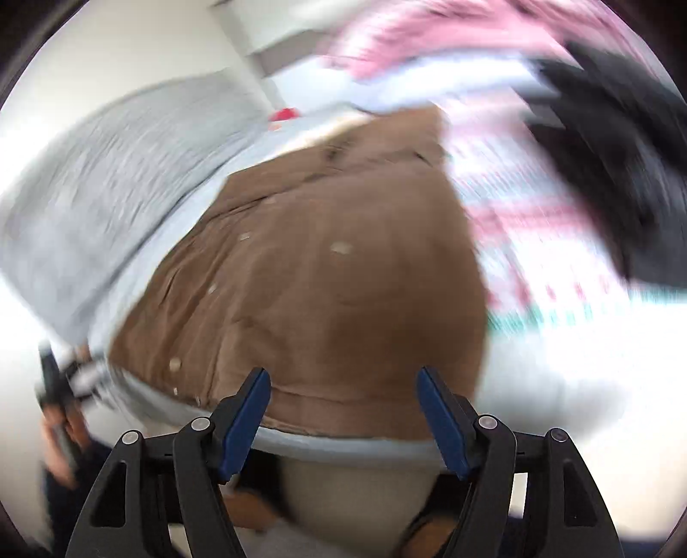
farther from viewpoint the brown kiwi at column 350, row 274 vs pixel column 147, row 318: brown kiwi not found
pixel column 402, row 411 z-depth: 157 millimeters
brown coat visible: yes
